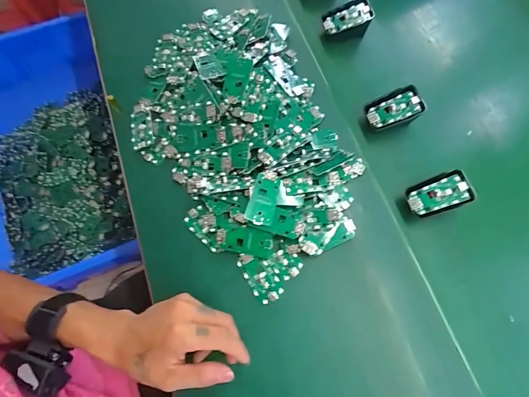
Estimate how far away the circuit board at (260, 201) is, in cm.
37.7
